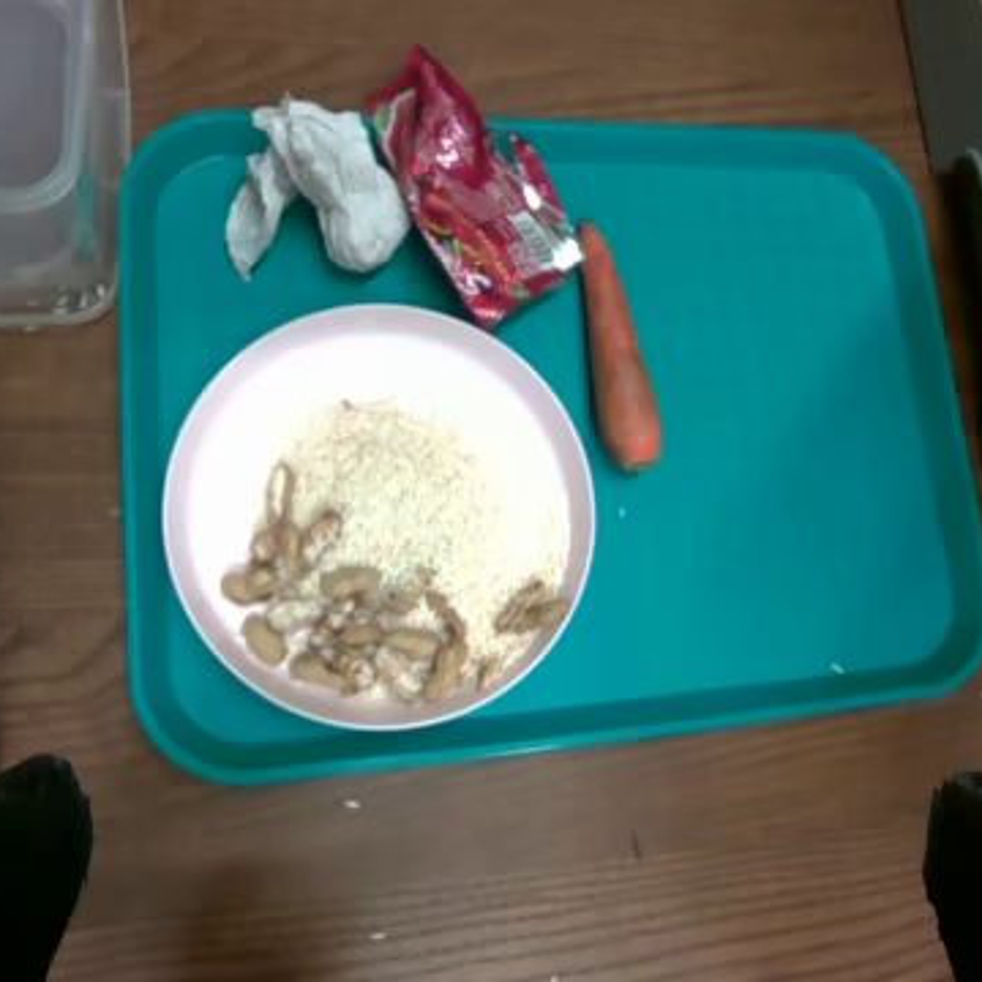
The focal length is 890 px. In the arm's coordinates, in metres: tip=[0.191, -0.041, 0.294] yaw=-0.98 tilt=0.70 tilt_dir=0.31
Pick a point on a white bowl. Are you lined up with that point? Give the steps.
White bowl: pixel (372, 353)
Going straight down, the gripper lands at: (353, 711)
Gap right in the image ≈ 0.002 m
Gap up in the image ≈ 0.159 m
Image right, in the arm's axes = (cos(yaw), sin(yaw)) = (cos(-0.98), sin(-0.98)) = (0.557, -0.830)
Image up, in the arm's axes = (-sin(yaw), cos(yaw)) = (0.830, 0.557)
Move = gap right × image right + gap up × image up = 0.002 × (0.557, -0.830) + 0.159 × (0.830, 0.557) = (0.133, 0.087) m
Target = tip + move = (0.191, -0.041) + (0.133, 0.087) = (0.324, 0.046) m
Length of the move = √(0.133² + 0.087²) = 0.159 m
Lined up (within 0.02 m)? 0.159 ≥ 0.02, so no
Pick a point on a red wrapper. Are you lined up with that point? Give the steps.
Red wrapper: pixel (481, 195)
Going straight down, the gripper lands at: (353, 711)
Gap right in the image ≈ 0.049 m
Gap up in the image ≈ 0.243 m
Image right, in the arm's axes = (cos(yaw), sin(yaw)) = (cos(-0.98), sin(-0.98)) = (0.557, -0.830)
Image up, in the arm's axes = (-sin(yaw), cos(yaw)) = (0.830, 0.557)
Move = gap right × image right + gap up × image up = 0.049 × (0.557, -0.830) + 0.243 × (0.830, 0.557) = (0.229, 0.095) m
Target = tip + move = (0.191, -0.041) + (0.229, 0.095) = (0.420, 0.054) m
Length of the move = √(0.229² + 0.095²) = 0.248 m
Lined up (within 0.02 m)? 0.248 ≥ 0.02, so no
